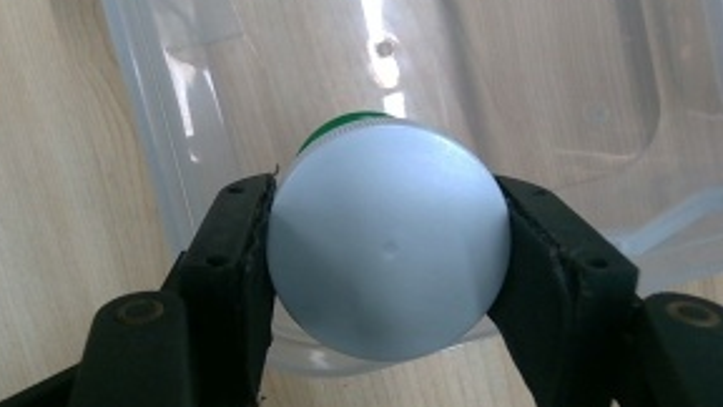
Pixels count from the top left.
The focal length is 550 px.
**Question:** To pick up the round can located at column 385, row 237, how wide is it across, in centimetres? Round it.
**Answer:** Roughly 4 cm.

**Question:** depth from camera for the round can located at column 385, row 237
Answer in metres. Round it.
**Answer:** Estimated at 0.08 m.

